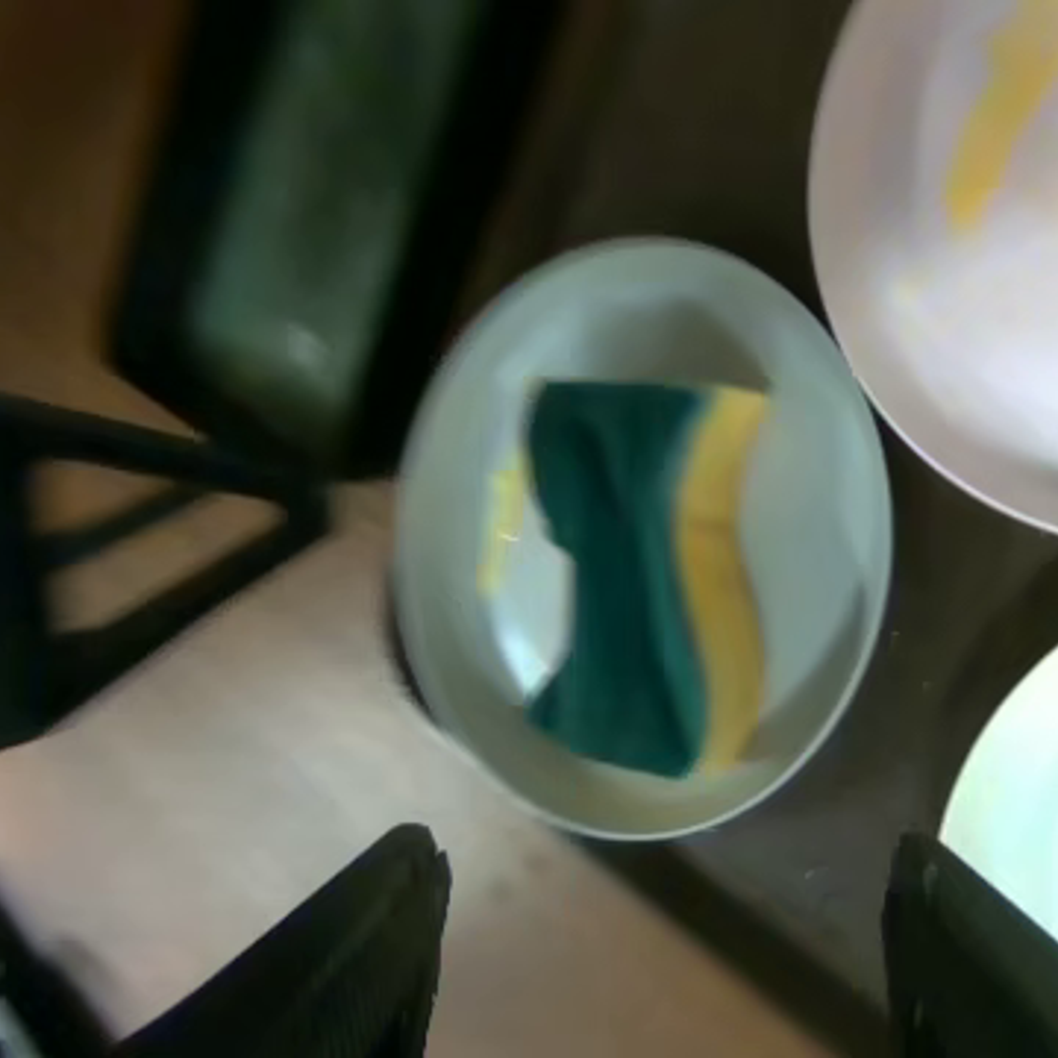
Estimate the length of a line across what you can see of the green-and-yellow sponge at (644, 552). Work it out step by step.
True span ≈ 11.1 cm
Opposite edges: (642, 768), (646, 386)
Apparent span = sqrt((646 - 642)^2 + (768 - 386)^2) = 382 px
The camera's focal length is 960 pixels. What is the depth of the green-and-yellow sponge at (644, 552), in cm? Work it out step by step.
Depth = focal length * true span / apparent span = 960 * 11.1 / 382 = 27.9 cm
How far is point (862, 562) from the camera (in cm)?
27.7
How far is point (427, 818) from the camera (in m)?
0.370
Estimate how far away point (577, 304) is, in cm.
33.3
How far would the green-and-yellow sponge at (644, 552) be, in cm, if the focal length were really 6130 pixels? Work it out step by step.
Depth = focal length * true span / apparent span = 6130 * 11.1 / 382 = 178.1 cm
